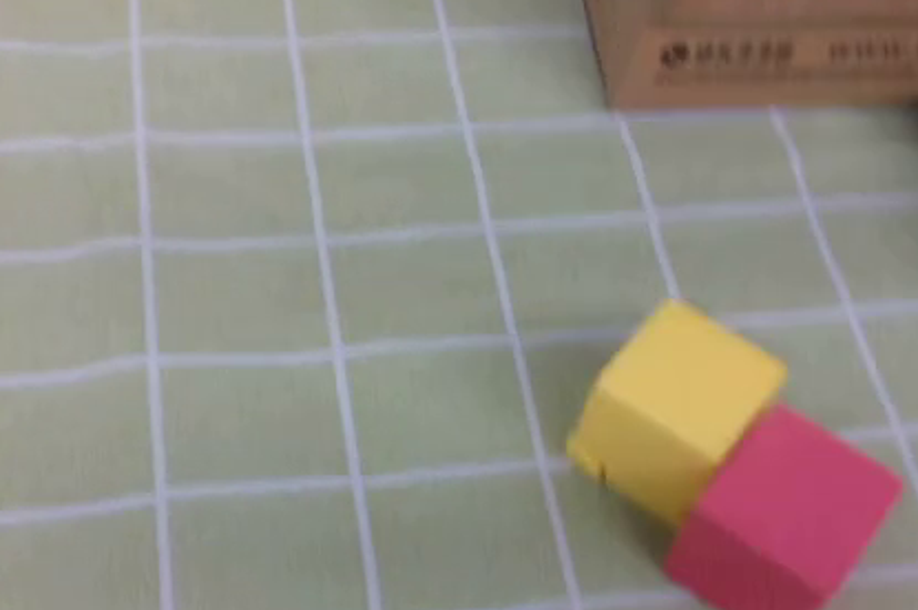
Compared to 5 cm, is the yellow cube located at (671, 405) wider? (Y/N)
N

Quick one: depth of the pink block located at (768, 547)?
297 mm

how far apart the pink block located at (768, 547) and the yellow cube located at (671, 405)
41 mm

